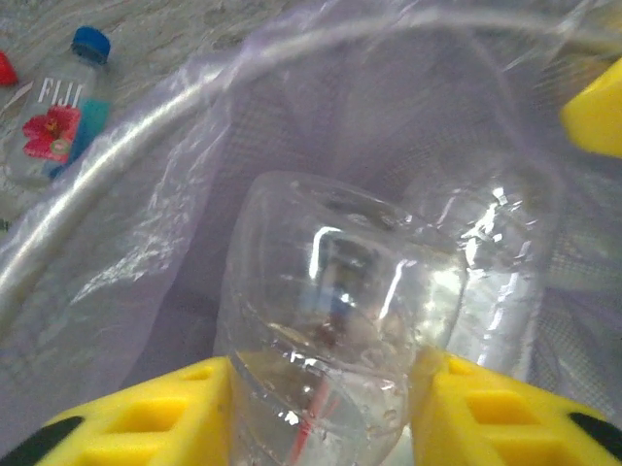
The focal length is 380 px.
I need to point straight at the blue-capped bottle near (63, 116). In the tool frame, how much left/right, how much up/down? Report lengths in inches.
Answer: Go 8.7 in left and 0.9 in up.
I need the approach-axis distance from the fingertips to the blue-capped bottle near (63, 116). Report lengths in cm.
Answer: Around 26.4 cm forward.
